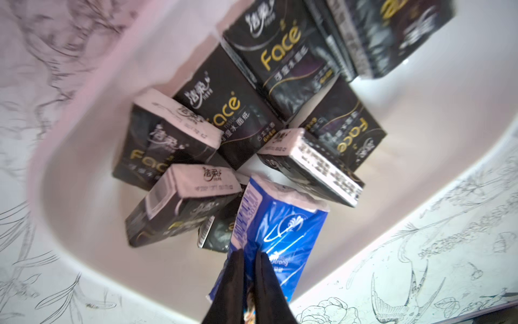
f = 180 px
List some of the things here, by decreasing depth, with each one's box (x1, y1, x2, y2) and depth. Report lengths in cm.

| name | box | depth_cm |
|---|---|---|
| black tissue pack | [197, 183, 246, 253] | 14.4 |
| black tissue pack | [297, 77, 386, 172] | 12.5 |
| black tissue pack | [173, 45, 284, 170] | 10.9 |
| black tissue pack | [222, 0, 339, 123] | 10.6 |
| black tissue pack | [257, 128, 364, 207] | 10.3 |
| black tissue pack | [113, 89, 222, 191] | 9.4 |
| black tissue pack | [326, 0, 454, 78] | 9.1 |
| black tissue pack | [125, 164, 241, 247] | 8.9 |

